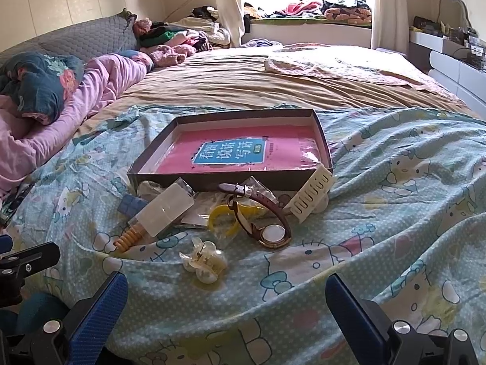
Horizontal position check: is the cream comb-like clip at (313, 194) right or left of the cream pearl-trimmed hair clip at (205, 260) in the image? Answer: Right
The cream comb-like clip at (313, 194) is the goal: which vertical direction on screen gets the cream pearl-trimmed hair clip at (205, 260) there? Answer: Up
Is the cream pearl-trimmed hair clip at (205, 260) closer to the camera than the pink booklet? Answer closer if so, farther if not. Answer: Closer
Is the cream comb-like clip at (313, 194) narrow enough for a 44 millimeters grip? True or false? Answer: True
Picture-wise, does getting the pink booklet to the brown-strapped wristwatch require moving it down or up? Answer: Down
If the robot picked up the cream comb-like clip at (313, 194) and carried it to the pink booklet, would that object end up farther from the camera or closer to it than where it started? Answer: Farther
